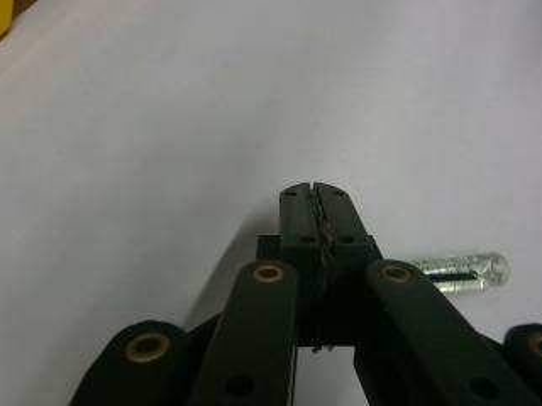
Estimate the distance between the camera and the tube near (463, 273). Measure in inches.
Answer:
4.3
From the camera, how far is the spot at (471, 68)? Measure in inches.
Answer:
5.9
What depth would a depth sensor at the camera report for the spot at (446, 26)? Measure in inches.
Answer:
6.3
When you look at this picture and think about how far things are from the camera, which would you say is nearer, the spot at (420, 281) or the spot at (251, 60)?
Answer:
spot at (420, 281)
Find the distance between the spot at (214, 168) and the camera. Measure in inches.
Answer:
4.8
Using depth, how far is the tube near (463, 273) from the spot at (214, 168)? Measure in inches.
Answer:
3.3
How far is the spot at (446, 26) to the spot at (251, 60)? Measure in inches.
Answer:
3.5
